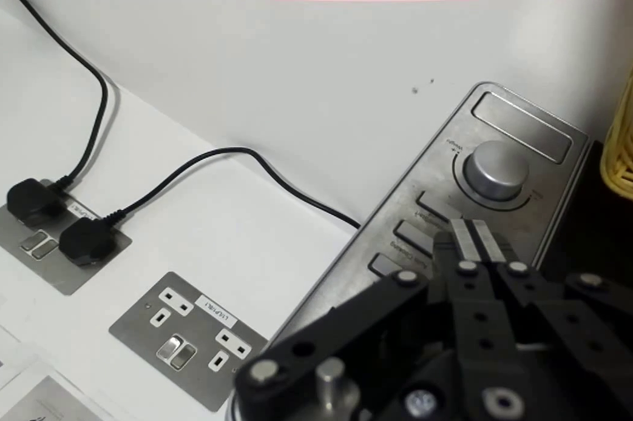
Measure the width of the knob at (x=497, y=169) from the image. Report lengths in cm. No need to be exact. The knob at (x=497, y=169) is approximately 3 centimeters in width.
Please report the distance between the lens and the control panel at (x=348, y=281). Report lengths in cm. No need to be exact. The control panel at (x=348, y=281) has a depth from the camera of 18 centimeters.
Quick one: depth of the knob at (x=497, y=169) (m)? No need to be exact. The knob at (x=497, y=169) is at a depth of 0.21 meters.
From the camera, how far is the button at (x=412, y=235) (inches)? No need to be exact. The button at (x=412, y=235) sits 8 inches from the camera.
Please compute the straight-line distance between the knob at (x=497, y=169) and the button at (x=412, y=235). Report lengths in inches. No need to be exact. Straight-line distance, the knob at (x=497, y=169) to the button at (x=412, y=235): 2 inches.
